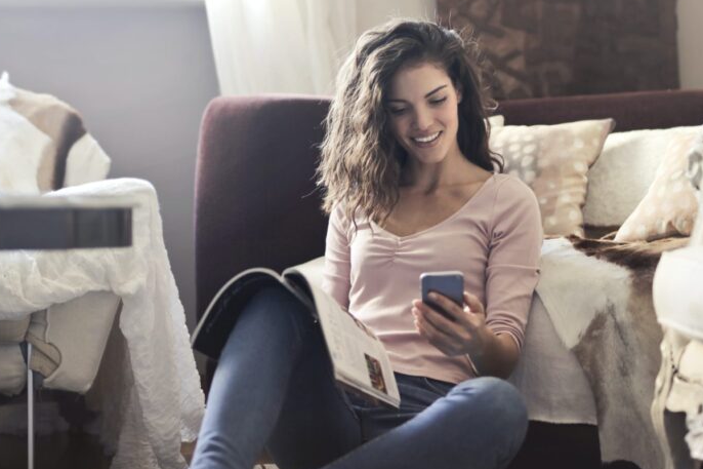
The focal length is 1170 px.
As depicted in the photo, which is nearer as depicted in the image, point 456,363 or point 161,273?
point 456,363

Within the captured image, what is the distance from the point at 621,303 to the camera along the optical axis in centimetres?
186

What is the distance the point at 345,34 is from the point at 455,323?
68.8 inches

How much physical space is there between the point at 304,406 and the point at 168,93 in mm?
1718

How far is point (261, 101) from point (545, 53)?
3.90 feet

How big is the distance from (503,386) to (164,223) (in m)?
1.81

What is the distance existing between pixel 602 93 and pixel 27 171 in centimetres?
158

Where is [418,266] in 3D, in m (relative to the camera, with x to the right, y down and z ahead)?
(0.10, 0.05, 1.81)

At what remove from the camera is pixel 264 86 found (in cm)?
314

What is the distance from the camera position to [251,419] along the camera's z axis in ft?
5.03

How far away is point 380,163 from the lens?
1877mm

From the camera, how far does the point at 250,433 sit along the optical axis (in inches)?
60.0

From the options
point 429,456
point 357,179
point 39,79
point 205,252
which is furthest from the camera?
point 39,79

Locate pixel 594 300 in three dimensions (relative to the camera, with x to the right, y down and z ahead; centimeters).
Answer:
(39, 10, 187)

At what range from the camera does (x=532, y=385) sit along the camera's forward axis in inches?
74.9

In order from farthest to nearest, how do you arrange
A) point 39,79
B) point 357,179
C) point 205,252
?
1. point 39,79
2. point 205,252
3. point 357,179

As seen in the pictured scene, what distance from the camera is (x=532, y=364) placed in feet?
6.24

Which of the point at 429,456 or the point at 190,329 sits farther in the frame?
the point at 190,329

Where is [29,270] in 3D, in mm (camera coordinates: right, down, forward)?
(-571, 63, 2068)

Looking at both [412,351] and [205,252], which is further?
[205,252]

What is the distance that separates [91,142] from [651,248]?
1464mm

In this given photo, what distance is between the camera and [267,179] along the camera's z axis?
2359 millimetres

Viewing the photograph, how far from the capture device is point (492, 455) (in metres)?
1.59
